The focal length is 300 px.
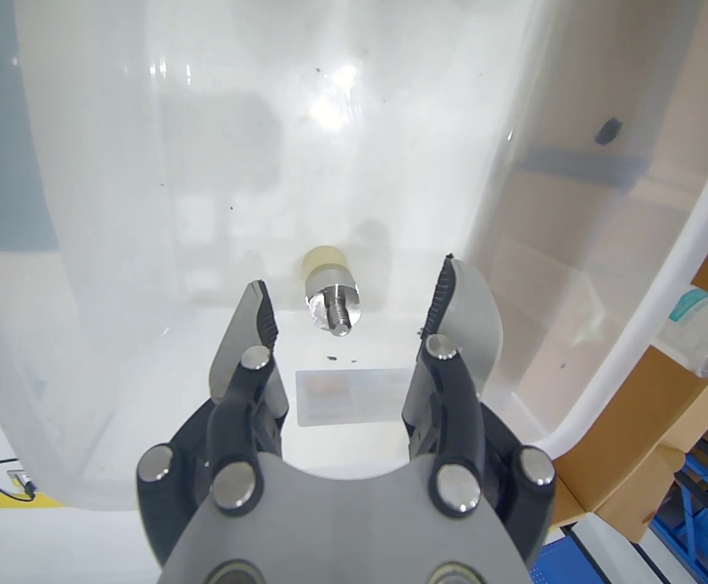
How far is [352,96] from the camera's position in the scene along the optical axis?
0.128 meters

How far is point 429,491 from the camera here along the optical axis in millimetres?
57

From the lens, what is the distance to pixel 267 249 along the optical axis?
0.517 ft

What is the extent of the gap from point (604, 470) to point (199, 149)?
446 millimetres

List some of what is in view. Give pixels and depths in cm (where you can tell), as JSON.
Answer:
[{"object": "small threaded stud", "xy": [332, 299], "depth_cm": 12.7}, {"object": "clear tray", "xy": [684, 229]}]

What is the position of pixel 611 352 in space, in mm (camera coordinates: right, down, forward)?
(97, 23, 104)

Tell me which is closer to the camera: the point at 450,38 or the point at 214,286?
the point at 450,38

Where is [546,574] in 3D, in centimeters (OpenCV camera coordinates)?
(184.8, 273.6, 261.1)

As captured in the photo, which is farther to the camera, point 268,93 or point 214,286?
point 214,286

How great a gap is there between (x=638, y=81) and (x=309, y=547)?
6.50 inches

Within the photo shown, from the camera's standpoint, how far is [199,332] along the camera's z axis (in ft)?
0.567

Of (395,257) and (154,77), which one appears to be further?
(395,257)

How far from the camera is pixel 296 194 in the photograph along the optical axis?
0.480ft

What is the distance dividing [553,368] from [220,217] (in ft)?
0.565

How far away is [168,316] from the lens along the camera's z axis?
16.4 centimetres

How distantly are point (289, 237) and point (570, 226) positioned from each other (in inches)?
5.22

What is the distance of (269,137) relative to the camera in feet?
0.430

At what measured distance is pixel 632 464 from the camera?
0.860ft
